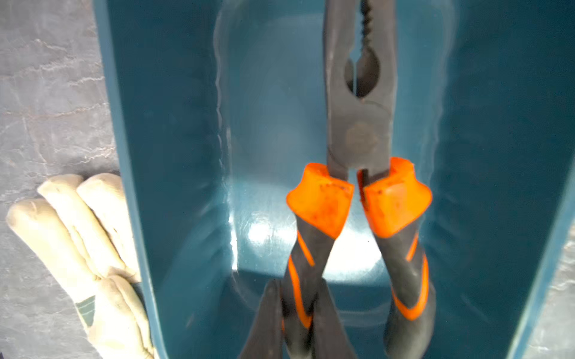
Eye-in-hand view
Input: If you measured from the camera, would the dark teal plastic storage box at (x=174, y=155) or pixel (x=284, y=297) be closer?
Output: pixel (x=284, y=297)
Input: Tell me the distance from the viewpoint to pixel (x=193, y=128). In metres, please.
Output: 0.116 m
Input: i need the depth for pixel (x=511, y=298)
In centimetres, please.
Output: 8.2 cm
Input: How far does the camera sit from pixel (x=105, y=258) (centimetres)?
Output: 16.6 cm
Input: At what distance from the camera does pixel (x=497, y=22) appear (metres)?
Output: 0.089 m
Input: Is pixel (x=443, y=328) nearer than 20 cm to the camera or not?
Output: yes
